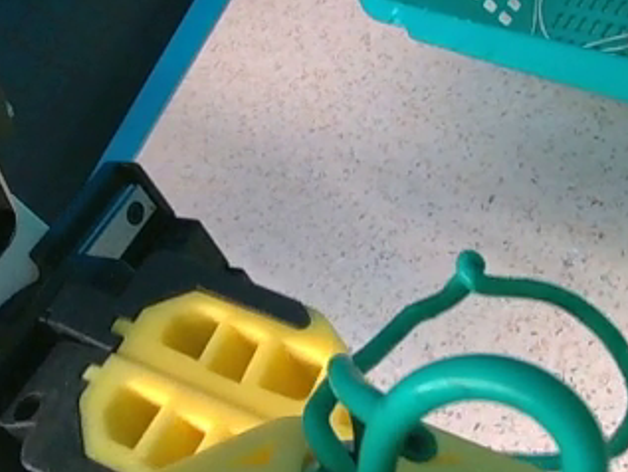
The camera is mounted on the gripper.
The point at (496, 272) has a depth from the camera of 41.6 centimetres.
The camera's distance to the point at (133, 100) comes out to 80.7 centimetres.
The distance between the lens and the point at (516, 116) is 44.5 centimetres.
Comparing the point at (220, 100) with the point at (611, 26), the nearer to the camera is the point at (611, 26).
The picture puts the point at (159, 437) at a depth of 14.8 centimetres.
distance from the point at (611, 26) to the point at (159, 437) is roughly 36.3 centimetres
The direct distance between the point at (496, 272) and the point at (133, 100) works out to 51.1 centimetres.
